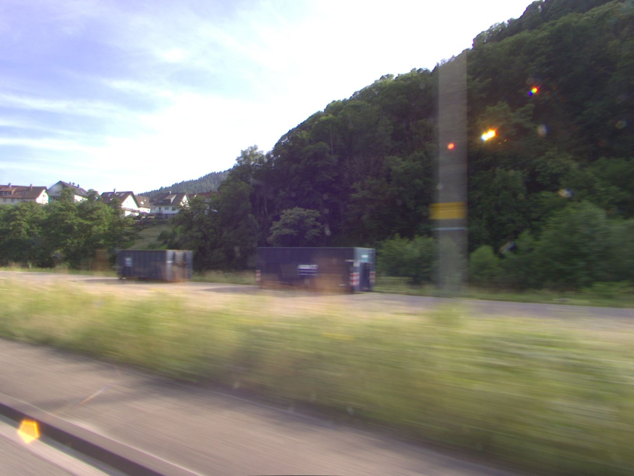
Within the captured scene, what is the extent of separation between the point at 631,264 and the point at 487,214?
4299cm

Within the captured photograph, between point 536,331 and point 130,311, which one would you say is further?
point 536,331

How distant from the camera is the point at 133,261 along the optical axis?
1248 inches

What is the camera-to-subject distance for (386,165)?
74022 mm

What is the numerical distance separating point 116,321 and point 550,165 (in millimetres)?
75933

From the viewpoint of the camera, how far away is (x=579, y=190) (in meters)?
61.4

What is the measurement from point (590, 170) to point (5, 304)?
227ft

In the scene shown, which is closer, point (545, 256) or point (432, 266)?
point (545, 256)

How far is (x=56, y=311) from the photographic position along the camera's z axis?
21.5 ft

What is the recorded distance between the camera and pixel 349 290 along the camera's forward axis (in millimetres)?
22375

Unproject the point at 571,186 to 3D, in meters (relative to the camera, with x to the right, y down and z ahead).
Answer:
(37.94, -7.43, 60.75)

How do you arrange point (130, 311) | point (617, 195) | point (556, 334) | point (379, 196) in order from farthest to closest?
point (379, 196), point (617, 195), point (556, 334), point (130, 311)

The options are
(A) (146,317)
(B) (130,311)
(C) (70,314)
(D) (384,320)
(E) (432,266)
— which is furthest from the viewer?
(E) (432,266)

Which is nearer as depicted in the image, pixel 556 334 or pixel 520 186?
pixel 556 334

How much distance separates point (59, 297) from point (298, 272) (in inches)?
665

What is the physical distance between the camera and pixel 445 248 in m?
33.1

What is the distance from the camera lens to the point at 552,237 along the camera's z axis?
94.7ft

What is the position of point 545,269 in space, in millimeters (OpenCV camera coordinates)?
(15573, 2121, 27543)

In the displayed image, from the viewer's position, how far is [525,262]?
100ft

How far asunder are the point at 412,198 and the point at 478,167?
1471 cm

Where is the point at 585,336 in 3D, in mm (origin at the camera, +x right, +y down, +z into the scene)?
(7184, 2544, 10861)

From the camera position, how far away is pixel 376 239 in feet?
257

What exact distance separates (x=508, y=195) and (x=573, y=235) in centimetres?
3980
